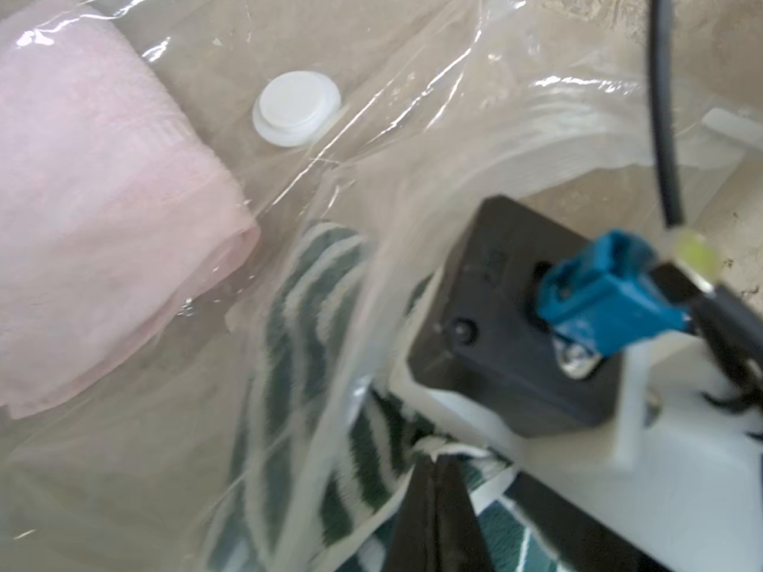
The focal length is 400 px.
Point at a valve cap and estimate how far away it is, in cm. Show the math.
Location: (294, 109)
Edges: (267, 141), (324, 75)
Apparent span = √((324 - 267)² + (141 - 75)²) = 87 px
Physical span ≈ 5.9 cm
Depth = focal length · physical span / apparent span = 400 · 5.9 / 87 = 27.1 cm
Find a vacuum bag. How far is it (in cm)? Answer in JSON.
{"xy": [429, 49], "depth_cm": 28.5}
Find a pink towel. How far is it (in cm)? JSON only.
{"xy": [50, 199], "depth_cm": 23.1}
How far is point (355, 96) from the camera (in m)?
0.273
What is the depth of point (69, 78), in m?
0.254
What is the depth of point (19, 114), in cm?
24.5
